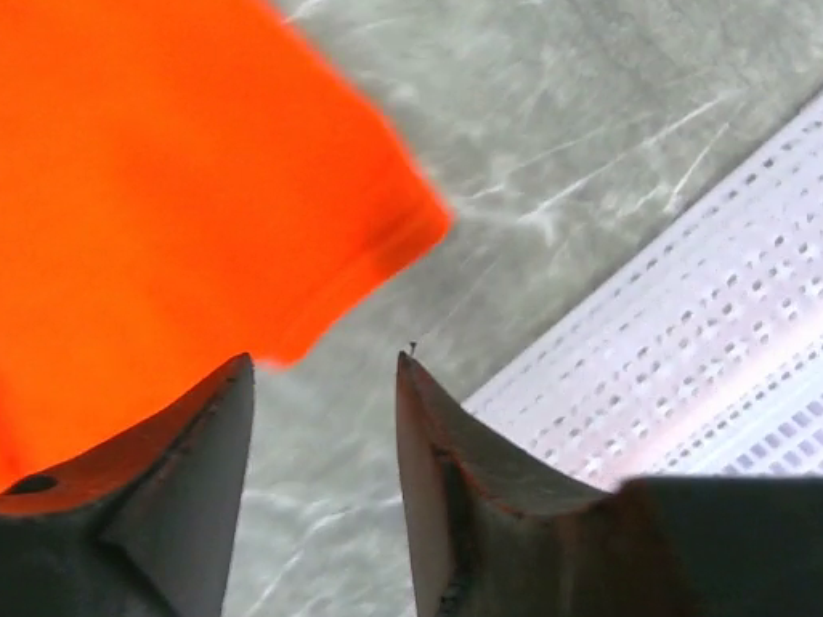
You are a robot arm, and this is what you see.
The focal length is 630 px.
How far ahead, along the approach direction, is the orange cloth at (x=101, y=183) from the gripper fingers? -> 0.083 m
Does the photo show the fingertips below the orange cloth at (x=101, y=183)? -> yes
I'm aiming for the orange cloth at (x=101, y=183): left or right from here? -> left
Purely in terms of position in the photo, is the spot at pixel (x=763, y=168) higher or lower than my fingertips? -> higher
